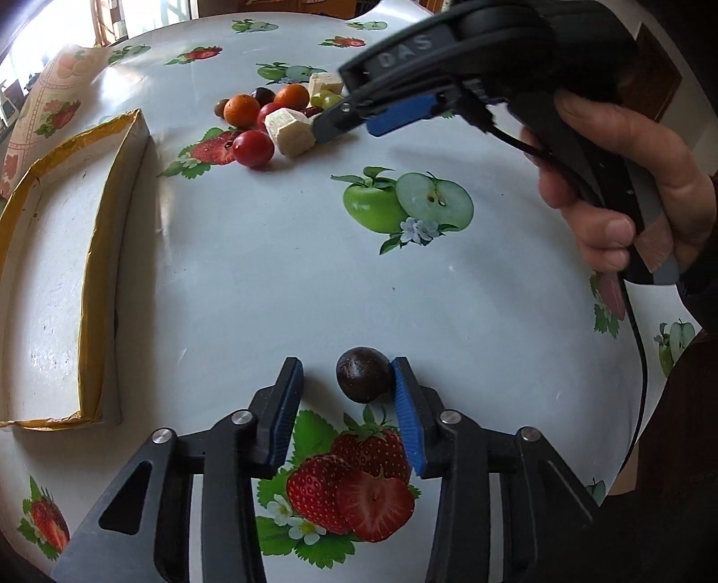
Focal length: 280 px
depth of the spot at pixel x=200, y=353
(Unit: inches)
5.0
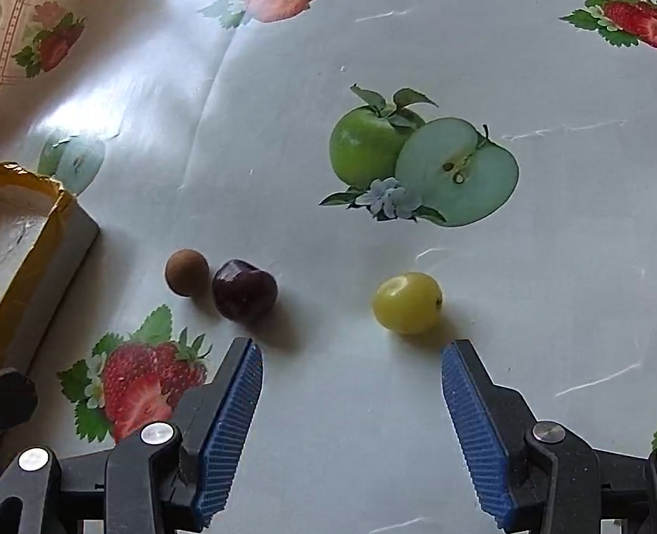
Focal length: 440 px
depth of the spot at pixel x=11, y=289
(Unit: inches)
7.6
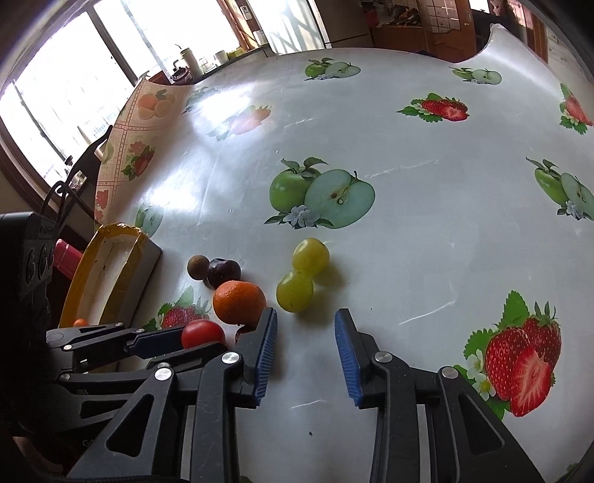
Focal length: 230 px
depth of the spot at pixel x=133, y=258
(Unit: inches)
7.9
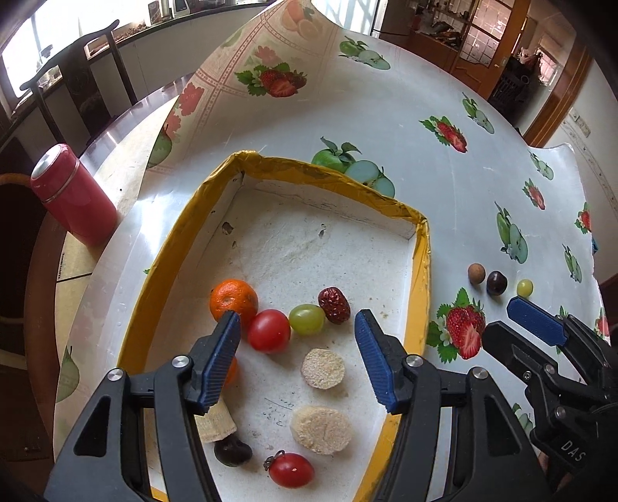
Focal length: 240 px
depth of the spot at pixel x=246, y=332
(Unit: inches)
6.9
